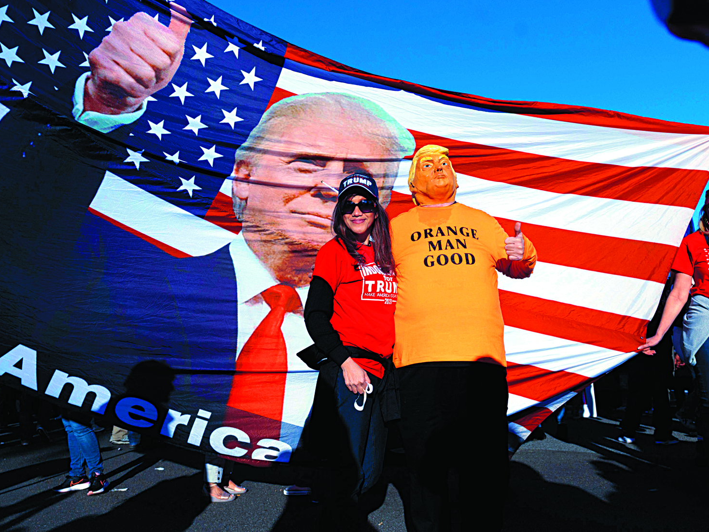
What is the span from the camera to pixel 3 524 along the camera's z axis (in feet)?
11.4

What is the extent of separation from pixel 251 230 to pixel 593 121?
243 centimetres

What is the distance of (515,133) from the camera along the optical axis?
3.79 m

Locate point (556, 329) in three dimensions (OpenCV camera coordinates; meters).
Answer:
(1.29, 0.41, 3.52)

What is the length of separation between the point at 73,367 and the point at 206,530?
119 cm

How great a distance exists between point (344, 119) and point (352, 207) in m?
1.29

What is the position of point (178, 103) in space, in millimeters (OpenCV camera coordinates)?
(-1135, -1054, 3643)

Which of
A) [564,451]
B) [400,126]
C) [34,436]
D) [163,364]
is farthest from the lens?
[34,436]

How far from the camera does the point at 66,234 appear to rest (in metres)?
3.31

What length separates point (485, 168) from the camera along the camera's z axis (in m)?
3.75

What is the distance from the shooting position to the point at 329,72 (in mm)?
3864

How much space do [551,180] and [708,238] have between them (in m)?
1.02

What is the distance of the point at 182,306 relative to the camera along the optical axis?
333cm

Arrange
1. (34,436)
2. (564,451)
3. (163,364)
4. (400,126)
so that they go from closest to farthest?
1. (163,364)
2. (400,126)
3. (564,451)
4. (34,436)

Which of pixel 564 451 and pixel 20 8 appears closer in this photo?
pixel 20 8

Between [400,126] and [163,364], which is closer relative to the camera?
[163,364]

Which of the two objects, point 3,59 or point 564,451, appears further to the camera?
point 564,451

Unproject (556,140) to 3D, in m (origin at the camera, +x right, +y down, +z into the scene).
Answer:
(1.38, -0.85, 3.76)

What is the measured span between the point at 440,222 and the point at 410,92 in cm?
189

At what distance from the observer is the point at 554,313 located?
3.55 m

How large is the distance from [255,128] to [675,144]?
110 inches

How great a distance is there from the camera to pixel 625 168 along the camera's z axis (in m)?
3.67

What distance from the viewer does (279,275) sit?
11.5ft
